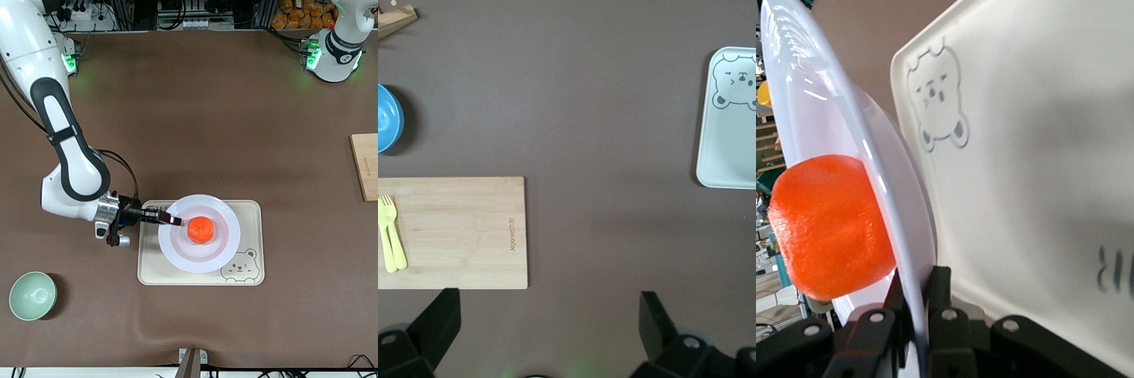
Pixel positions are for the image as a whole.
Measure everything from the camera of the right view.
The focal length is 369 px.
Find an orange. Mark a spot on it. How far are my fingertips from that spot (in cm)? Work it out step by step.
Where the fingertips would meet: at (923, 285), depth ≈ 16.4 cm
Orange: at (829, 226), depth ≈ 15.4 cm
Ahead = object depth - fingertip depth = 15.4 - 16.4 = -1.0 cm
Right of the fingertips ≈ -3.9 cm
Down from the fingertips ≈ -2.8 cm
Distance = √(ahead² + right² + down²) = √((-1.0)² + (-3.9)² + (-2.8)²) = 4.9 cm
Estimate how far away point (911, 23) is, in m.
0.38
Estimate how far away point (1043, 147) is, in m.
0.24
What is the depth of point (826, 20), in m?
0.67
